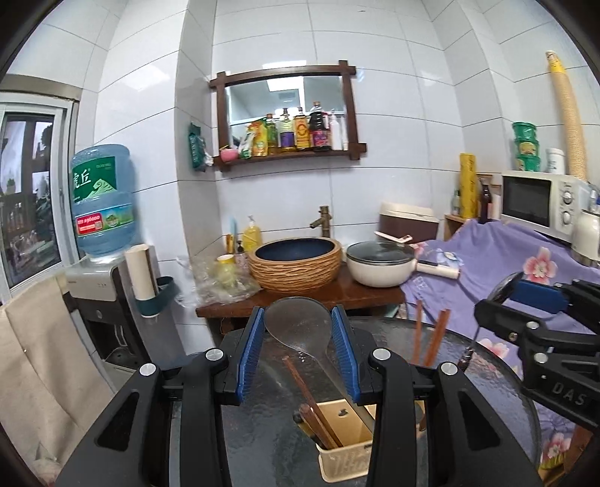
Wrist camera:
The z-distance from the camera to pixel [453, 130] is 1027 millimeters.
Pixel [243, 185] sits 1138 millimeters from the camera.
Pixel [277, 424] sits 344 millimeters from the camera.
